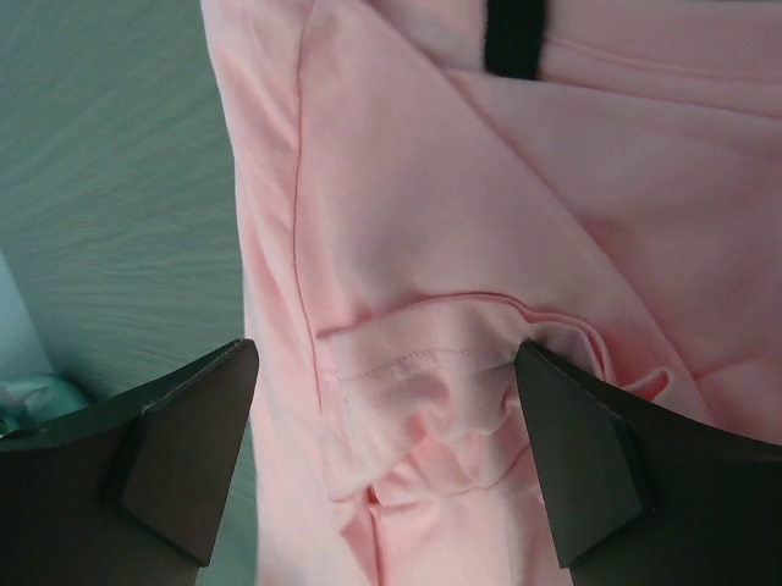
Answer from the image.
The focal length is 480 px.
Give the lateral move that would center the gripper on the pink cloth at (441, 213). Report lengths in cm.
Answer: 1.7 cm to the right, more or less.
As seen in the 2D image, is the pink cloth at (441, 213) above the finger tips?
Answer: Yes.
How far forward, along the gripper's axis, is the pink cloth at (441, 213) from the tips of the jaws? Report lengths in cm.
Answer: Roughly 2.6 cm.
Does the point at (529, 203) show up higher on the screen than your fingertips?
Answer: Yes.
